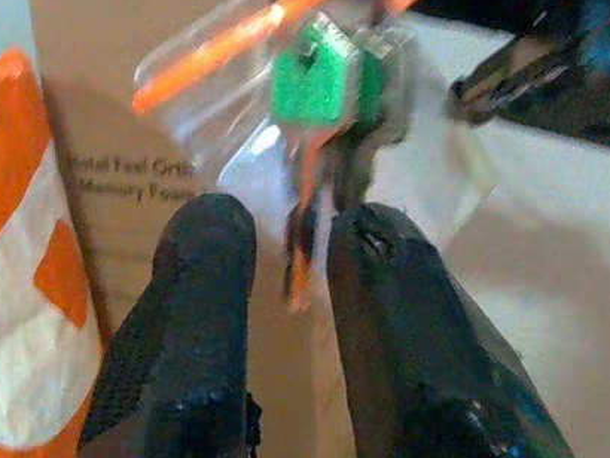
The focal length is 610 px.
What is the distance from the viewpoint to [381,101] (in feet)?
0.35

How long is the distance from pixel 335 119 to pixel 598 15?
1.69 inches

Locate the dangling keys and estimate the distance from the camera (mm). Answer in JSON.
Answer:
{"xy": [336, 127], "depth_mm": 104}

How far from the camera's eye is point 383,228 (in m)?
0.10

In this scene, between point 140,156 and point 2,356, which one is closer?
point 2,356

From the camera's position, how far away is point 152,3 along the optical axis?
0.32m

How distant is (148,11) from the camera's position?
1.063ft

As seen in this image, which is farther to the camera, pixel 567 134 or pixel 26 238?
pixel 26 238

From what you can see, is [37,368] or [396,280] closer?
[396,280]

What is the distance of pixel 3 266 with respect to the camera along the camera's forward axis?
281mm

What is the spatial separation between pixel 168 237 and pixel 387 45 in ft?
0.16

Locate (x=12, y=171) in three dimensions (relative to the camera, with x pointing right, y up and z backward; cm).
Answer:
(-14.5, 2.8, -28.7)

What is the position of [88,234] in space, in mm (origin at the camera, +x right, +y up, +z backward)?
(-142, -4, -387)

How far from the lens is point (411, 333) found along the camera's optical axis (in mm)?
70

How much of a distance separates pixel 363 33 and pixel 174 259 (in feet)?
0.17

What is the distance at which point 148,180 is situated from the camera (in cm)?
36.1

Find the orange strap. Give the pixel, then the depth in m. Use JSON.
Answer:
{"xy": [240, 43], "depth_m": 0.102}

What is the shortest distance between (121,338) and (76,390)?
0.30 metres

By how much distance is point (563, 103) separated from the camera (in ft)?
0.35
